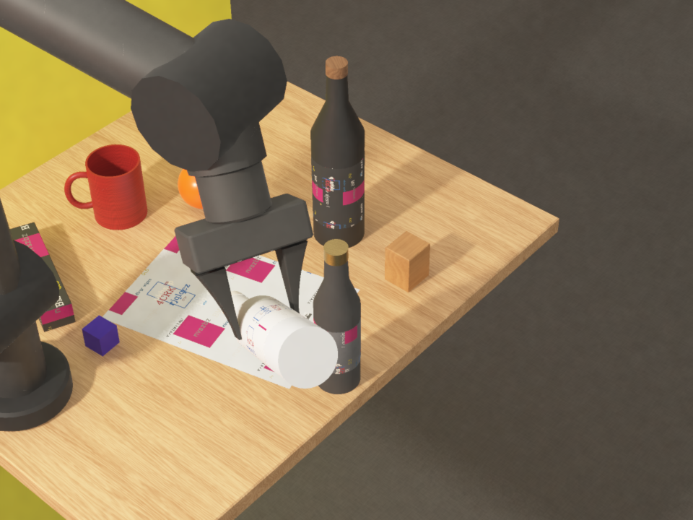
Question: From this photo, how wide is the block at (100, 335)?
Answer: ~0.05 m

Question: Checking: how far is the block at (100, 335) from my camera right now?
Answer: ~1.72 m

